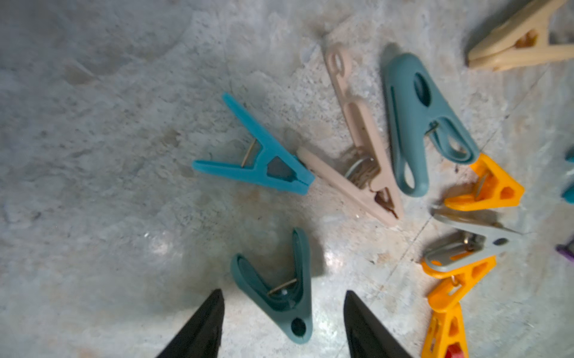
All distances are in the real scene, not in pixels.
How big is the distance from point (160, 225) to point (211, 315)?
1.59 inches

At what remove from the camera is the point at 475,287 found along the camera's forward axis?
13.5 cm

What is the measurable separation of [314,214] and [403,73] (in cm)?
6.8

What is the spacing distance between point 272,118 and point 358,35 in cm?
4.9

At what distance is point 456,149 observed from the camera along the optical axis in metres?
0.105

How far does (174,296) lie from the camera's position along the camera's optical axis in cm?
9.3

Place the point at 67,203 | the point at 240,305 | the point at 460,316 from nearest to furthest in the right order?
the point at 67,203
the point at 240,305
the point at 460,316

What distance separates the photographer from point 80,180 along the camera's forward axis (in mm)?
76

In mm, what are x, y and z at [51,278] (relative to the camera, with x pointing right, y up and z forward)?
(-94, -37, 81)

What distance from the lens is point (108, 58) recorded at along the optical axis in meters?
0.070

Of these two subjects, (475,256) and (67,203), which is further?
(475,256)

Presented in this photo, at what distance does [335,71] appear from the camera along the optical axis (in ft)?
0.277

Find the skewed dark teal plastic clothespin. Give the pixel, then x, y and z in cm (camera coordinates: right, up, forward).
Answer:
[277, 299], at (-0.3, -5.2, 9.5)

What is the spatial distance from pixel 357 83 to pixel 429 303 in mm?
129

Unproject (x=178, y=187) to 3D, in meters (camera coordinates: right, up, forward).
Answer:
(-0.043, -0.002, 0.084)

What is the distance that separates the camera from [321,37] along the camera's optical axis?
0.270 feet

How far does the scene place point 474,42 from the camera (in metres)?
0.096

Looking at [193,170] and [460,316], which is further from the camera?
[460,316]
